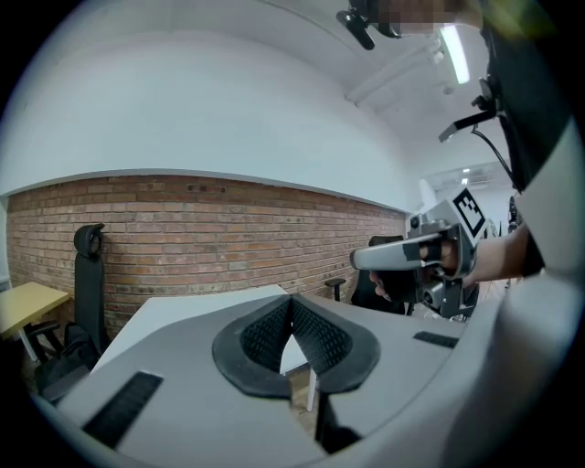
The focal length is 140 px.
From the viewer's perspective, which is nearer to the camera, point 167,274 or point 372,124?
point 167,274

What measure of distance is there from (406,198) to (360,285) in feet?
6.451

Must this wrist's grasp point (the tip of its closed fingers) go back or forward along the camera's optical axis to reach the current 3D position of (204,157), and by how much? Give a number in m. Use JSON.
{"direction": "forward", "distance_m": 0.482}

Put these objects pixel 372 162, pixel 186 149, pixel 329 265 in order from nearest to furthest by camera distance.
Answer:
pixel 186 149 < pixel 329 265 < pixel 372 162

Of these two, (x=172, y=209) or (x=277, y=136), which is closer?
(x=172, y=209)

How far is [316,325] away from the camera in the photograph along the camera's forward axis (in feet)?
0.249

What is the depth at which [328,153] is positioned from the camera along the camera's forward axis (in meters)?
1.023

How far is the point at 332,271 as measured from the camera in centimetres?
121.9

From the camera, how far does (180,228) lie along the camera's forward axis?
2.146 ft

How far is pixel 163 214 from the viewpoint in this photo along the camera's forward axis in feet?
1.978

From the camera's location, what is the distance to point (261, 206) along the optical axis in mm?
897

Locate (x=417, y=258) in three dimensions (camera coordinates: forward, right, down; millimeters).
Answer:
(104, 120, 25)

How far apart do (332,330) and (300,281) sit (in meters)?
1.029

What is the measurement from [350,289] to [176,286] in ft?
4.993

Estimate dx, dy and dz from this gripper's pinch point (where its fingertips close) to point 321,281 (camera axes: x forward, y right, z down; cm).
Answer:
(104.2, 25.2, 38.3)

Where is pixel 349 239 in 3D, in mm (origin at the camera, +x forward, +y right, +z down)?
(1348, 595, 79)

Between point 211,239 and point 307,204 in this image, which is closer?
point 211,239

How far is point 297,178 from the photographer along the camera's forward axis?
872 mm

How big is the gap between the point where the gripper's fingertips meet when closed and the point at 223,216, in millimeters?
799

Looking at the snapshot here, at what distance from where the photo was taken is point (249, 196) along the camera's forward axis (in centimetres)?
85.3

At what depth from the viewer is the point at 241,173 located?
2.276ft

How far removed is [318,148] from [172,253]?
3.999 ft

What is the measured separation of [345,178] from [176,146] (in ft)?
3.984

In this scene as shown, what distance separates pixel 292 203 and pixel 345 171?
0.578 meters

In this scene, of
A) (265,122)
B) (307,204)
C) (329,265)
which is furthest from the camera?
(329,265)

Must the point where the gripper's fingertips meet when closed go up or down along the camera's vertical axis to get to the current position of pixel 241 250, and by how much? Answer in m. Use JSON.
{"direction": "down", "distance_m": 0.064}

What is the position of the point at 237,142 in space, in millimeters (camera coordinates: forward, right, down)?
(672, -307, -511)
